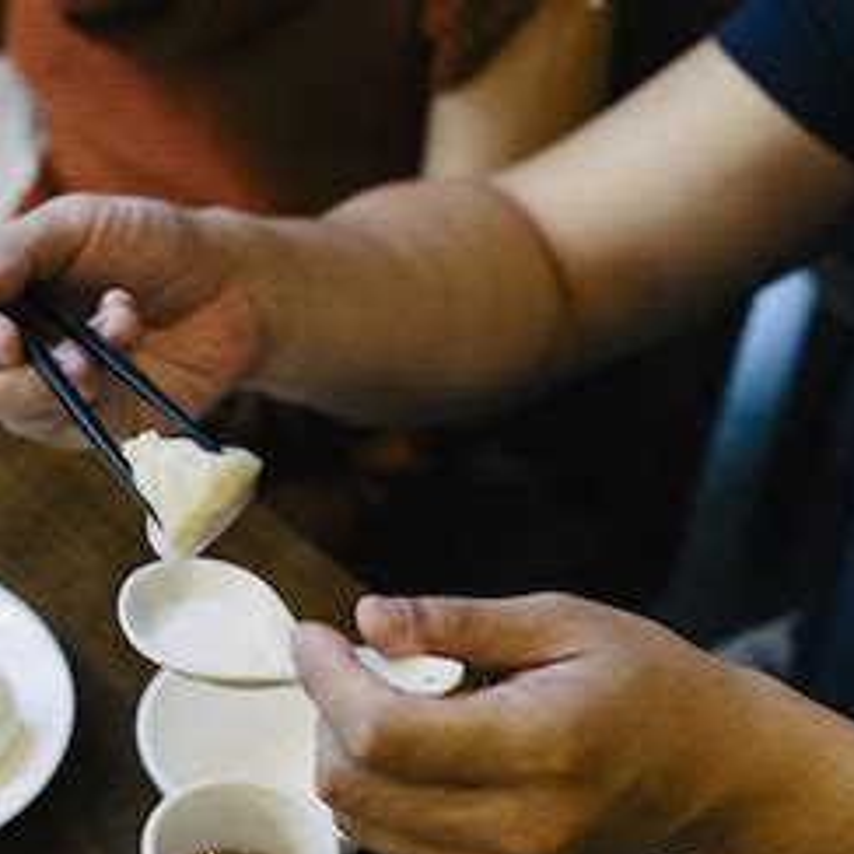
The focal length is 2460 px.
Query: Would the white ceramic spoon at (239, 628) go between two walls 60 mm apart? Write 1 for yes and 0 for no.
Result: 1
Query: Estimate the physical length of the white ceramic spoon at (239, 628) from the picture.
Result: 120 mm
Query: What's the spatial distance between the white ceramic spoon at (239, 628) and the black chopsticks at (50, 369)?
Result: 126 mm
Query: please estimate depth for the white ceramic spoon at (239, 628)
Result: 847 mm
